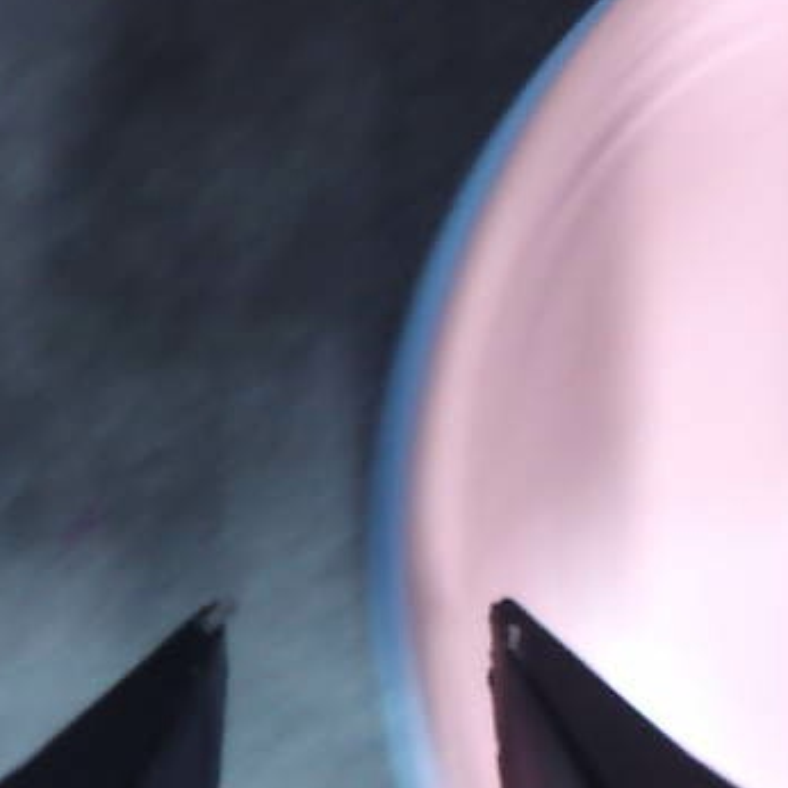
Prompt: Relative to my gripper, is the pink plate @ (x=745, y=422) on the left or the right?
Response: right

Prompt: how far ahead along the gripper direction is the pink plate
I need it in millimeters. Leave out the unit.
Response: 37

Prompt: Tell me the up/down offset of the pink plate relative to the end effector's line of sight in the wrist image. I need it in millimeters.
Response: up 12

